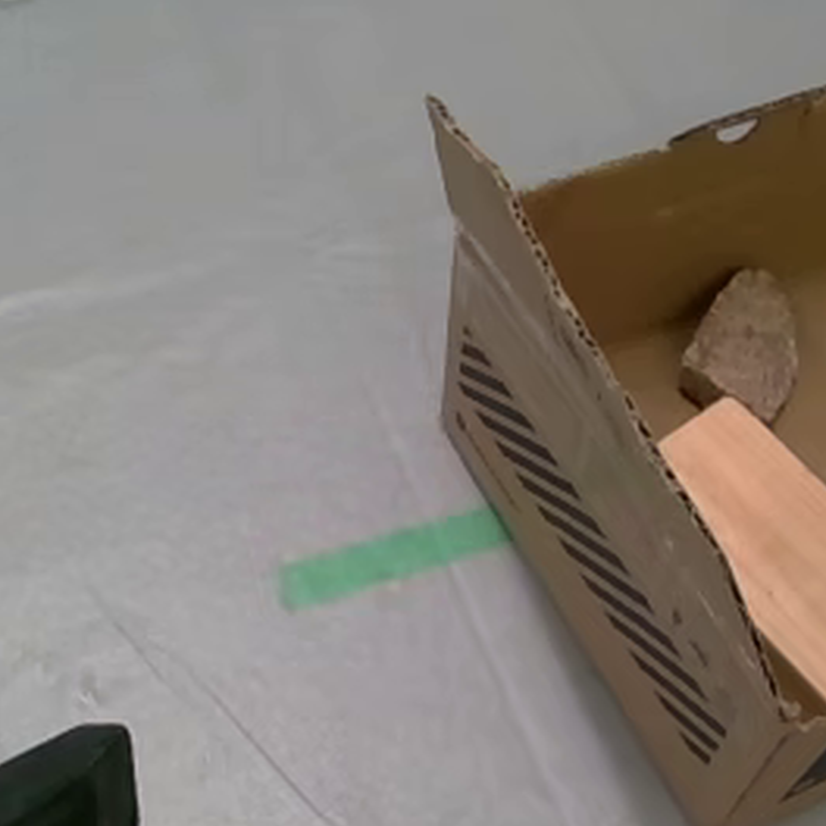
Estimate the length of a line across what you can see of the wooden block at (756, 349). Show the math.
True size ≈ 4.0 cm
Edge pixels: (703, 323), (795, 369)
Size in pixels = √((795 - 703)² + (369 - 323)²) = 103 px
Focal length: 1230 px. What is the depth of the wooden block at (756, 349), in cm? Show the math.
Distance = focal length × true size / size in pixels = 1230 × 4.0 / 103 = 47.8 cm
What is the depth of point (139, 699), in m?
0.412
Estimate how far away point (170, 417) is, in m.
0.470
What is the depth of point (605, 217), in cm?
42.7
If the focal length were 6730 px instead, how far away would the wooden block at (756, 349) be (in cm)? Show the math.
Distance = focal length × true size / size in pixels = 6730 × 4.0 / 103 = 261.4 cm
